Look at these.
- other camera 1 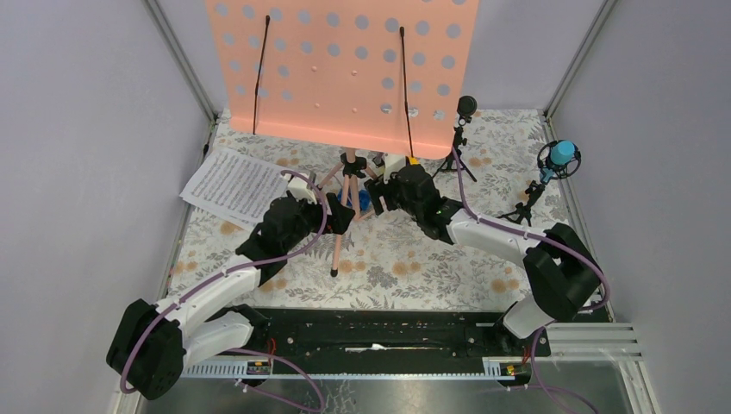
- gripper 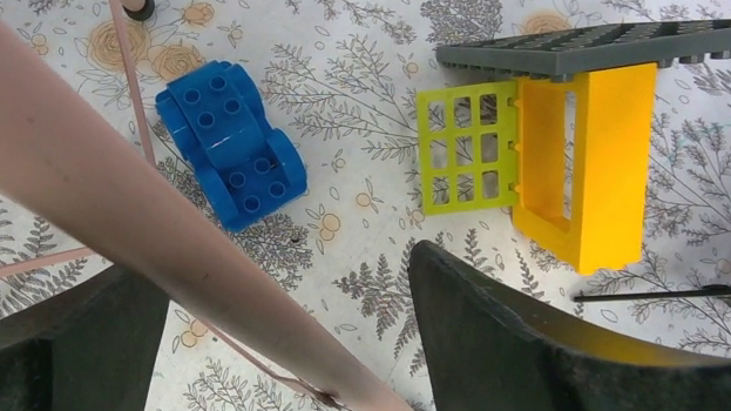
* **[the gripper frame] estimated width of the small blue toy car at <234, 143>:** 0.05 m
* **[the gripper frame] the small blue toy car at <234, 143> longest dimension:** 0.09 m
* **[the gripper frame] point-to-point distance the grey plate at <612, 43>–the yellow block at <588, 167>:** 0.05 m
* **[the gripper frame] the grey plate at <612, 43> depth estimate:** 0.22 m
